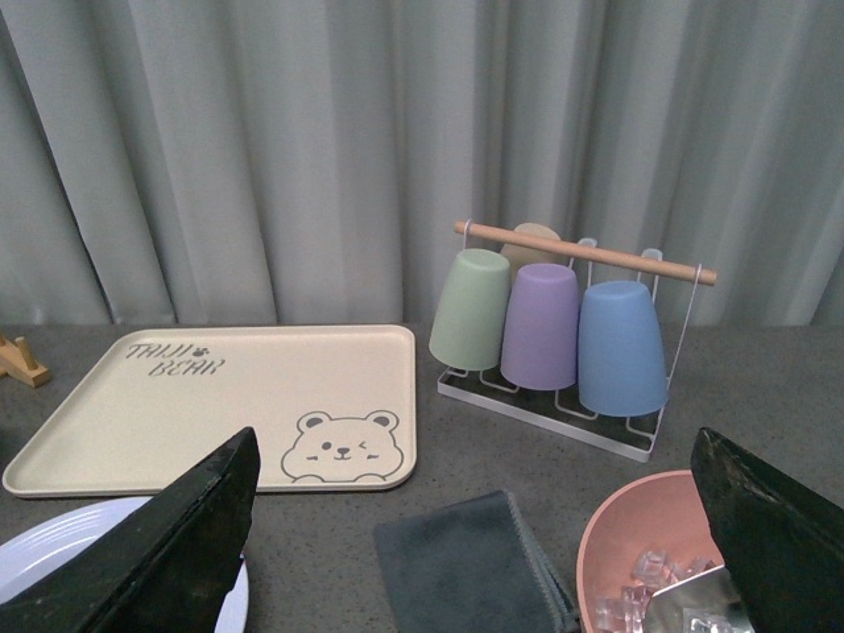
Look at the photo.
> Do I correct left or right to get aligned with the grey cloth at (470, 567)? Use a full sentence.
In this image, the grey cloth sits on the gripper's right.
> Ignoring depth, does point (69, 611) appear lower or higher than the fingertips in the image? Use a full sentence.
In the image, point (69, 611) appears lower than the fingertips.
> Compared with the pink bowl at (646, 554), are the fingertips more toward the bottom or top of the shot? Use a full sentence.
The fingertips are closer to the top edge than the pink bowl at (646, 554).
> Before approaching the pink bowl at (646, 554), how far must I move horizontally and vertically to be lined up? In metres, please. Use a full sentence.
Pointing the fingers straight at the pink bowl calls for a shift of 0.149 meters to the right and 0.255 meters down.
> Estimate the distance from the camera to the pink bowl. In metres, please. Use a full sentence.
The pink bowl lies at roughly 0.367 meters from the camera.
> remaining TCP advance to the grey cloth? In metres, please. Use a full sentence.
Looking down the gripper's axis, the fingertips are behind the grey cloth by 0.174 meters.
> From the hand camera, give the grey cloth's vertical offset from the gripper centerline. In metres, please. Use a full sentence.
In the end effector frame, the vertical misalignment between the approach axis and the grey cloth is 0.289 meters down.
